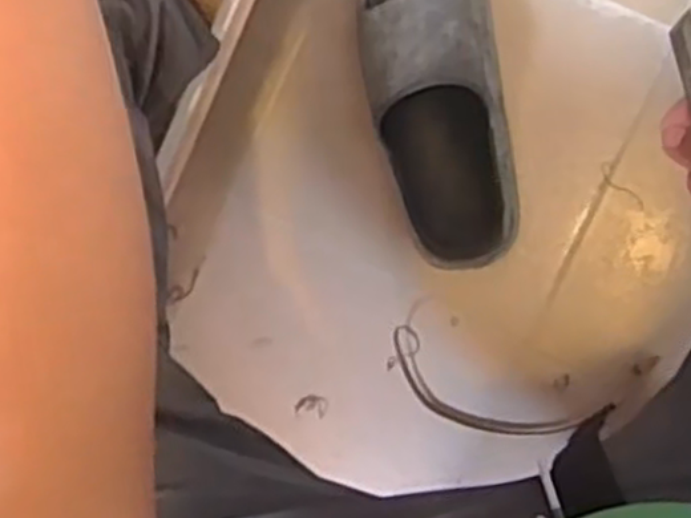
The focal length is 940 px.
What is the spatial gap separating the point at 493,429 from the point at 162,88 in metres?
0.39

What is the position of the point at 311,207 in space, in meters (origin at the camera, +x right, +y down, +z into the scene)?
(-0.026, -0.048, 0.885)

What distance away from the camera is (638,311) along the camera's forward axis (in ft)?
2.54

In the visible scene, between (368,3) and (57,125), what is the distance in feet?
1.70

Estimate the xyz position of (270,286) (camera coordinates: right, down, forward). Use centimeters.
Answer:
(-6.3, 2.4, 90.0)

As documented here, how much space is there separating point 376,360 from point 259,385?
0.379 feet

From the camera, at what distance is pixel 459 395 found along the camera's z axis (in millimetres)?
836

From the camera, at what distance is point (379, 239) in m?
0.87

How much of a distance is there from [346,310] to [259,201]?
0.423ft

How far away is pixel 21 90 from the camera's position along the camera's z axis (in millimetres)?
320

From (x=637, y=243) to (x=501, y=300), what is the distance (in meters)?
0.13

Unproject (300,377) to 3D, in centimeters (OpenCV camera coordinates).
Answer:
(-3.5, 10.8, 89.2)

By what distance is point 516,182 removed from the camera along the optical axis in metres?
0.81

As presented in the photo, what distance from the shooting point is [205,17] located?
0.71m

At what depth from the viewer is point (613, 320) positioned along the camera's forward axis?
78.6 centimetres

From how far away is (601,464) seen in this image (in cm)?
49.0

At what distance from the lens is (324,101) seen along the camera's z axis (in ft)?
2.87
